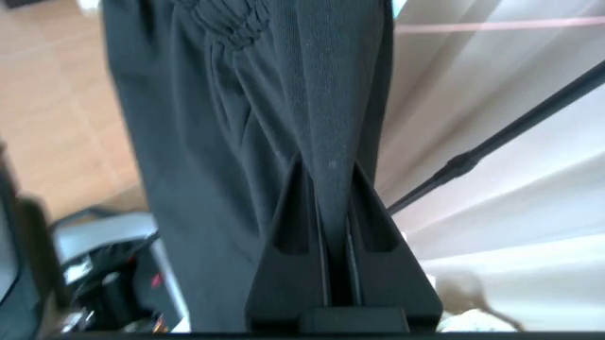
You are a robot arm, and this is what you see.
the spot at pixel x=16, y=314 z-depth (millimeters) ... 268
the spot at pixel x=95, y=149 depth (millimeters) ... 1184
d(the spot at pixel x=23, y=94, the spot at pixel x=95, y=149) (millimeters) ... 393
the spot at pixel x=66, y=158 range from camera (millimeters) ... 1153
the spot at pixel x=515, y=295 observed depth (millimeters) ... 811
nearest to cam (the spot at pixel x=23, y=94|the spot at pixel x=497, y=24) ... spot at pixel x=497, y=24
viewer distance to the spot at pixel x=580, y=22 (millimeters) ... 418
